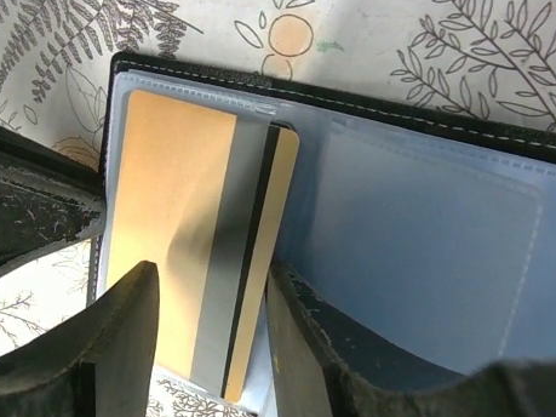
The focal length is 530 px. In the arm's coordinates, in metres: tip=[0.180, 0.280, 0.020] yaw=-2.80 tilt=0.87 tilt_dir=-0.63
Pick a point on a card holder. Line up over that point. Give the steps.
Card holder: pixel (470, 250)
Spot straight below the gripper: (214, 269)
Error right in the picture ≈ 0.064 m
Error up in the picture ≈ 0.014 m
Picture right, in the arm's axes = (cos(yaw), sin(yaw)) = (cos(-2.80), sin(-2.80)) = (-0.942, -0.335)
Picture up, in the arm's axes = (-sin(yaw), cos(yaw)) = (0.335, -0.942)
Move = error right · picture right + error up · picture up = 0.064 · (-0.942, -0.335) + 0.014 · (0.335, -0.942) = (-0.056, -0.035) m
Goal = tip + move = (0.180, 0.280) + (-0.056, -0.035) = (0.124, 0.245) m
Distance to move = √((-0.056)² + (-0.035)²) = 0.066 m
Lined up to begin with (within 0.02 m)? 0.066 ≥ 0.02, so no
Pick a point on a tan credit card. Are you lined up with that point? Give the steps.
Tan credit card: pixel (179, 189)
Spot straight below the gripper: (214, 269)
Error right in the picture ≈ -0.011 m
Error up in the picture ≈ 0.022 m
Picture right, in the arm's axes = (cos(yaw), sin(yaw)) = (cos(-2.80), sin(-2.80)) = (-0.942, -0.335)
Picture up, in the arm's axes = (-sin(yaw), cos(yaw)) = (0.335, -0.942)
Move = error right · picture right + error up · picture up = -0.011 · (-0.942, -0.335) + 0.022 · (0.335, -0.942) = (0.018, -0.017) m
Goal = tip + move = (0.180, 0.280) + (0.018, -0.017) = (0.198, 0.263) m
Distance to move = √(0.018² + (-0.017)²) = 0.025 m
Lined up (within 0.02 m)? 0.025 ≥ 0.02, so no
